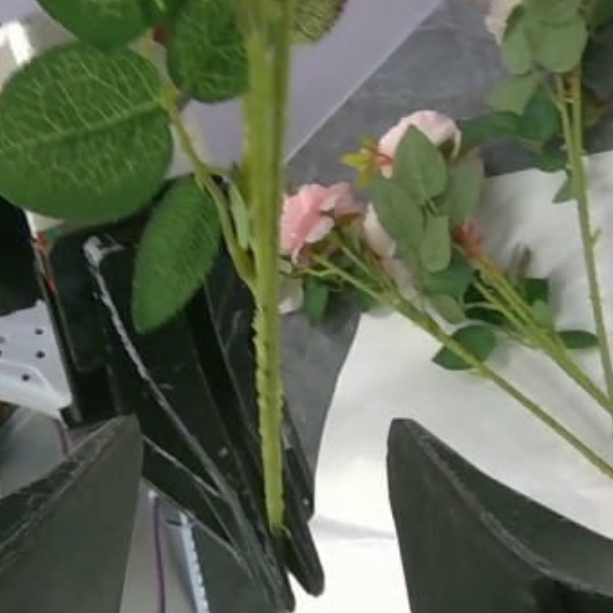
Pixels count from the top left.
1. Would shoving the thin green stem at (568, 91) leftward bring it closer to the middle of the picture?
yes
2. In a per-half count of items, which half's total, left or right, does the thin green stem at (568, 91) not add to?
left
